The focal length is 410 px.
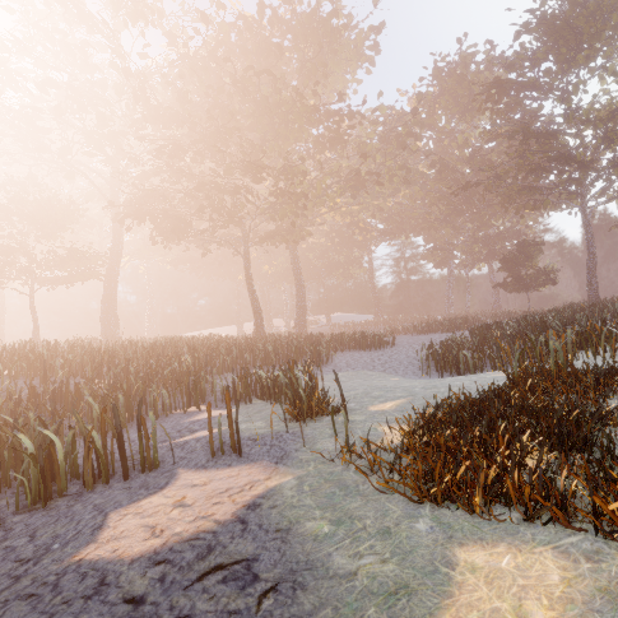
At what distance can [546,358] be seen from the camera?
1228 centimetres

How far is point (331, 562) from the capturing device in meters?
3.39

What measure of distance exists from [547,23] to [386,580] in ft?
131

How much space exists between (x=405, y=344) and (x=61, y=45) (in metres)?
33.0

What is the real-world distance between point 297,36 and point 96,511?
40.6 m

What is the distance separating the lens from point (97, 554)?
431 cm

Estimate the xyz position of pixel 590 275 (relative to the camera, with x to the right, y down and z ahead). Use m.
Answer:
(24.72, -2.93, 33.61)

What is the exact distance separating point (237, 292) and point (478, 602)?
62.8m

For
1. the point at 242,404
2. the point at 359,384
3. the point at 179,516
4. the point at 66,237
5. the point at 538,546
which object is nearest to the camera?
the point at 538,546

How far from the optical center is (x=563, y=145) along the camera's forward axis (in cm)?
2997

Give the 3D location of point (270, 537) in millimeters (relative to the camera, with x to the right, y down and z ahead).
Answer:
(-350, 2201, 4011)

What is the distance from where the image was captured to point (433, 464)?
432cm

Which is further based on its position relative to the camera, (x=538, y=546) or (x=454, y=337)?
(x=454, y=337)

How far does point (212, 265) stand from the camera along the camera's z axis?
5914 centimetres

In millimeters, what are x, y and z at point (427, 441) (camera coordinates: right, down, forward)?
(1704, 1878, 5684)

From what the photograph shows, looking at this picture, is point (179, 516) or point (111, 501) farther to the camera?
point (111, 501)

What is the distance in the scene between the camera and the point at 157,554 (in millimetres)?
4077

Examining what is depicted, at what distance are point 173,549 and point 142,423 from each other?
121 inches

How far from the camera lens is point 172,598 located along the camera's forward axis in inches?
131

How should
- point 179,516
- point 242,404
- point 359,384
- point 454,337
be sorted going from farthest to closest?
point 454,337 > point 359,384 > point 242,404 > point 179,516

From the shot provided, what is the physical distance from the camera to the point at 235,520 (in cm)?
452

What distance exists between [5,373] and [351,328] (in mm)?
42021

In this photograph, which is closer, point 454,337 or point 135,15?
point 454,337
